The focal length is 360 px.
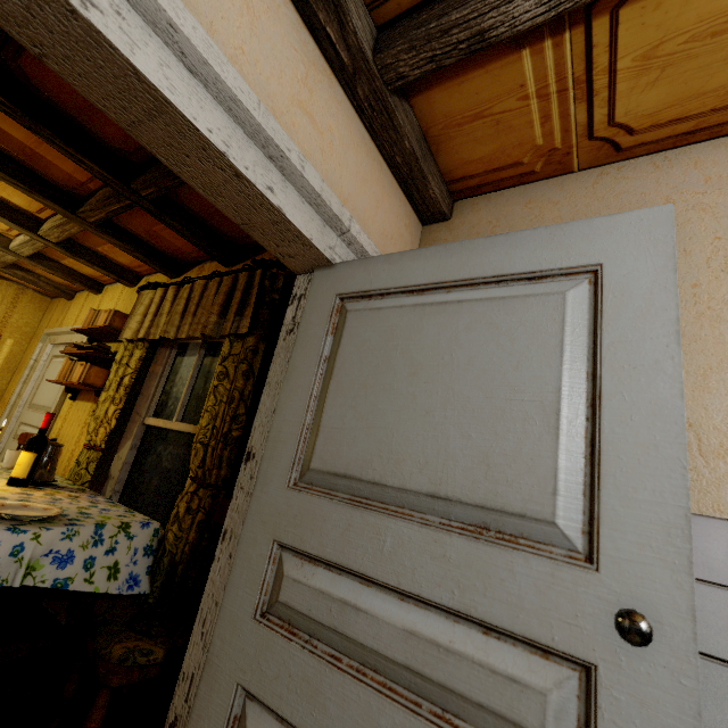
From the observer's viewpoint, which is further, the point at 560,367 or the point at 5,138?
the point at 5,138

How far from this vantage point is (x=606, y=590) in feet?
2.24

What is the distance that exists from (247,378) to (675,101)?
7.58 feet

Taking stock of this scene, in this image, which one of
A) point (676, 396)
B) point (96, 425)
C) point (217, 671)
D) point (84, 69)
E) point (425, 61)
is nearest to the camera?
point (676, 396)

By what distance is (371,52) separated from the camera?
1.32 m

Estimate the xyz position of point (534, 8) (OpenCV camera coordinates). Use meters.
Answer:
(0.52, -1.09, 1.11)

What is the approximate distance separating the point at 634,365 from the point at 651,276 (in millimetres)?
220

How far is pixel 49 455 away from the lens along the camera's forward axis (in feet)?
8.17

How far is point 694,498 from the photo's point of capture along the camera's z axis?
1127mm

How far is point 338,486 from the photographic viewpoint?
3.52 ft

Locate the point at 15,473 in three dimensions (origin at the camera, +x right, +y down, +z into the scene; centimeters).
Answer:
(-216, 68, 226)

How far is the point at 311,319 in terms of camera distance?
1.37m

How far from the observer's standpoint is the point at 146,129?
97cm

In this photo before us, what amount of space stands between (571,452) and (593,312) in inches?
13.7

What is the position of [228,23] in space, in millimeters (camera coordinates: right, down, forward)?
(-379, -949, 1014)

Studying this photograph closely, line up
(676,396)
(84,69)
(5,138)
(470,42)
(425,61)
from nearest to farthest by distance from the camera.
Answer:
(676,396) → (84,69) → (470,42) → (425,61) → (5,138)

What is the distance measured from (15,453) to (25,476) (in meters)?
0.78

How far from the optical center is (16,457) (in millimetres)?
2816

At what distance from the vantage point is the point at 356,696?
0.84 metres

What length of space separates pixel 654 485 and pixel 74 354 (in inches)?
174

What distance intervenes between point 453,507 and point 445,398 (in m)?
0.27

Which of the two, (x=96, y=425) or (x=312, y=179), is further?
(x=96, y=425)

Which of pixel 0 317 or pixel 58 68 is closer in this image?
pixel 58 68
